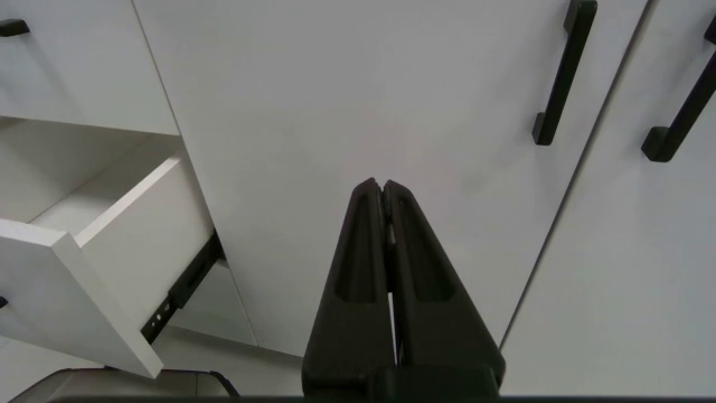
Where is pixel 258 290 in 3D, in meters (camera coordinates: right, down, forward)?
(-0.148, 0.126, 0.527)

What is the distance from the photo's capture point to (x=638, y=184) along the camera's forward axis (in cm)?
30.3

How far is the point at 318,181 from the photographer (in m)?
0.38

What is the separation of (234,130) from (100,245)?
0.16 metres

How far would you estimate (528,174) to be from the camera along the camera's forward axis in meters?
0.32

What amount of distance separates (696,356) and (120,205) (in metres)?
0.63

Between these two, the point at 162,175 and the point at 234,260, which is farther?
the point at 234,260

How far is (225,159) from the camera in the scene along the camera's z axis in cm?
38.9

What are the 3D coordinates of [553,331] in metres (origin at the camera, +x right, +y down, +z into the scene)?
(0.228, 0.154, 0.440)

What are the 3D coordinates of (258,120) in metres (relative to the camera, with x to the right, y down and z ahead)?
(-0.098, -0.079, 0.348)

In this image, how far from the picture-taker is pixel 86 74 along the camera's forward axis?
367 mm

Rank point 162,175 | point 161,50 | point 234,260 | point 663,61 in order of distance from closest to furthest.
point 663,61 < point 161,50 < point 162,175 < point 234,260

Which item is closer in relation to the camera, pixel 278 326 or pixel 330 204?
pixel 330 204

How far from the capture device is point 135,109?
377 mm

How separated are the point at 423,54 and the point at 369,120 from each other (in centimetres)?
7.1

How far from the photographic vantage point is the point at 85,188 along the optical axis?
60.0 cm

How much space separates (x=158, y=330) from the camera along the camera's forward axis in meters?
0.42

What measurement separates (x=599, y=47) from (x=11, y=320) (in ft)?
1.98

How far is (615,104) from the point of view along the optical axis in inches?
10.57

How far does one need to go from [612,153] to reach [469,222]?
13.1cm

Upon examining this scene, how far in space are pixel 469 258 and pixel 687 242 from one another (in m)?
0.19

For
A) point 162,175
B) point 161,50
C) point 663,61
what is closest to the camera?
point 663,61

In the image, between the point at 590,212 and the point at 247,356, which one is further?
the point at 247,356
